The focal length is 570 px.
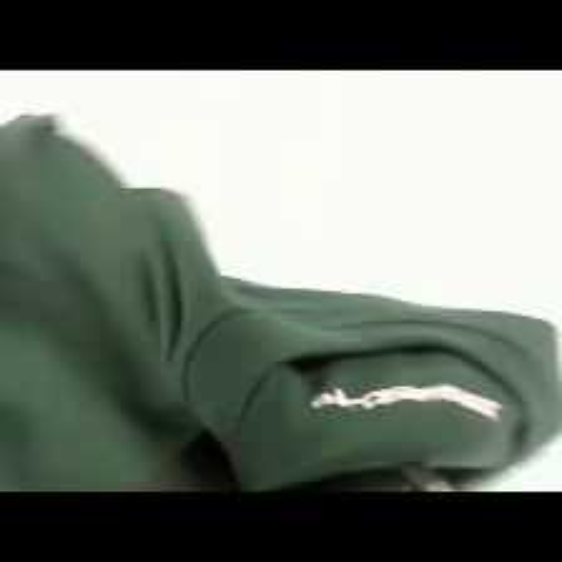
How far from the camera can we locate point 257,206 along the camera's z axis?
40.3 centimetres

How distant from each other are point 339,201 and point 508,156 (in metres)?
0.109

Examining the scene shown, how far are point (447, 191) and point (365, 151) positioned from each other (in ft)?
0.199

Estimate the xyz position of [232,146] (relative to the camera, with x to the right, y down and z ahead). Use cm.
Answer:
(-0.8, -11.7, 40.4)

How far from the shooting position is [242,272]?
15.98 inches

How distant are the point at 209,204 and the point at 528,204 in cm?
21.0

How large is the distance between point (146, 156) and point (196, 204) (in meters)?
0.051

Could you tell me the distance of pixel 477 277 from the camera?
37.7 centimetres

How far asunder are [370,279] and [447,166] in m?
0.088

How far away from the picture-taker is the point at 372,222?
15.31 inches

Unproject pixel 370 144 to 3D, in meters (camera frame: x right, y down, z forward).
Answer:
(0.085, -0.113, 0.386)

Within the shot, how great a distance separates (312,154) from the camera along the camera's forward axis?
394 mm

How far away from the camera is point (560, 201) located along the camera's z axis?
365mm

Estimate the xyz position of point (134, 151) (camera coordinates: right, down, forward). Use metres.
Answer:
(-0.080, -0.117, 0.417)

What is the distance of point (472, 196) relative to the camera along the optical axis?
375mm

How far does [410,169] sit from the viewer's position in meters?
0.382

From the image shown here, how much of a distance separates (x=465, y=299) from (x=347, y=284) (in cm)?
7.7

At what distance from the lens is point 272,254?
0.403 metres
